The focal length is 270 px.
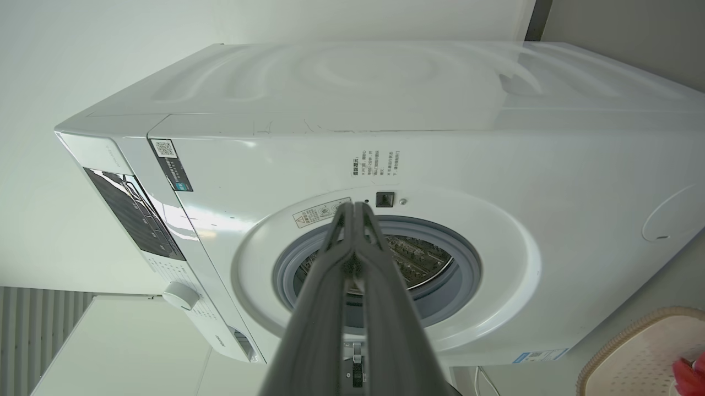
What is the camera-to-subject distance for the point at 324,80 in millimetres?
392

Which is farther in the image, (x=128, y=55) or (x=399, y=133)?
(x=128, y=55)

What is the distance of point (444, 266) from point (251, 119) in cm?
46.3

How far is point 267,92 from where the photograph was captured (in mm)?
351

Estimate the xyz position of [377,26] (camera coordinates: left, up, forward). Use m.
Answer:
(-0.070, 0.441, 0.710)

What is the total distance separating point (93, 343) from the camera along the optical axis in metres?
1.187

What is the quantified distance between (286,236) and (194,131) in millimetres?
175

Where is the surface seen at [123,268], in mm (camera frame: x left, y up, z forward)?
(1060, -353, 1233)

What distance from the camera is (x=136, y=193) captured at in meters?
0.311

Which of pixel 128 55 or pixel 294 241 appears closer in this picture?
pixel 294 241

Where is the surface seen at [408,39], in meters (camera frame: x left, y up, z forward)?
(-0.157, 0.418, 0.728)

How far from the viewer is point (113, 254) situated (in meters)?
1.176

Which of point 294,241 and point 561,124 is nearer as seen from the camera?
point 561,124

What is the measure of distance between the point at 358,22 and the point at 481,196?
61.8 cm

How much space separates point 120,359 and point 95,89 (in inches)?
44.70

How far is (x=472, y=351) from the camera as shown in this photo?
1.884 ft

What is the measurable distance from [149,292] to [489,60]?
169.4 cm

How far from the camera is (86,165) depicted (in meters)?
0.294

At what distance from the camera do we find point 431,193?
0.323 m

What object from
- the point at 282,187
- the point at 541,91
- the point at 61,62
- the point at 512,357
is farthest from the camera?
the point at 61,62

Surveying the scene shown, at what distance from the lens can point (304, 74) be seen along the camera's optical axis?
41.6cm

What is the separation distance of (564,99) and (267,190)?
36.9 centimetres

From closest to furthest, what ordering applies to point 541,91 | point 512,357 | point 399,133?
point 399,133
point 541,91
point 512,357
